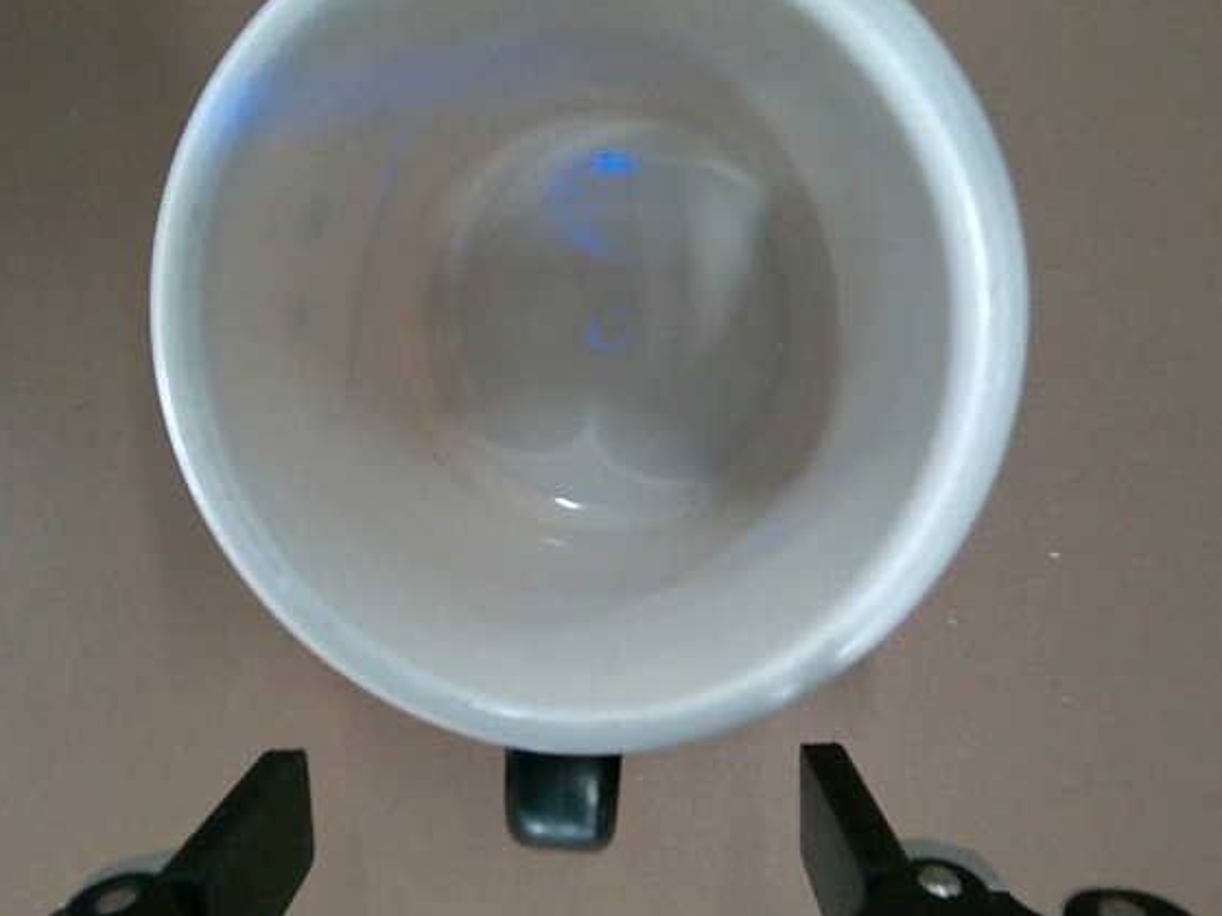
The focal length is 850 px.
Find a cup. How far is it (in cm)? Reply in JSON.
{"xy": [591, 272], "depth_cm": 17.4}
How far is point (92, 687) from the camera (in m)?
0.192
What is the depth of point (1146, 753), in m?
0.187
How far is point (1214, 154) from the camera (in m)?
0.166
